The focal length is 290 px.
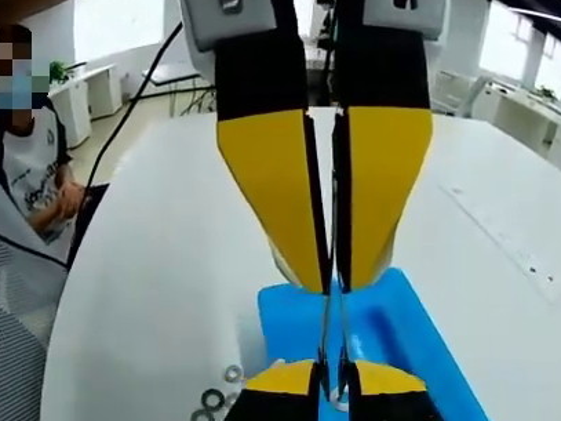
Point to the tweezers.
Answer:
(332,308)

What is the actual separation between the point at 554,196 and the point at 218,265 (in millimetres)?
708

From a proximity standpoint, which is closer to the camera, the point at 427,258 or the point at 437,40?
the point at 437,40

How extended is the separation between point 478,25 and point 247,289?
4992 millimetres

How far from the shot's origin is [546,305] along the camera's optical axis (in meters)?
0.227

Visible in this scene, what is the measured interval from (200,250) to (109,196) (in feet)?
0.761

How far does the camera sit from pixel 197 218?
376 millimetres

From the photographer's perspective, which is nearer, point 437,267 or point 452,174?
point 437,267

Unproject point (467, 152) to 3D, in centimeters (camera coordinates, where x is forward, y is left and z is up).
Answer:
(59.4, -44.8, 15.2)

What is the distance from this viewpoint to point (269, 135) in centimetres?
6.5

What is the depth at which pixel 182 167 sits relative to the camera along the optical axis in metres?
0.498

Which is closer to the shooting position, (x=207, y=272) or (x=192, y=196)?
(x=207, y=272)

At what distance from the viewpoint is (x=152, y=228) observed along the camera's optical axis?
0.361m

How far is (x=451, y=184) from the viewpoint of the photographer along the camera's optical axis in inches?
18.05

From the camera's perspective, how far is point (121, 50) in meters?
3.466

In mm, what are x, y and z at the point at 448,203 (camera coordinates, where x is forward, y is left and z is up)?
(407, -264, 14)

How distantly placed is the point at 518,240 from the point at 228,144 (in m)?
0.451

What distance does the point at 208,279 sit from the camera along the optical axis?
0.954 ft
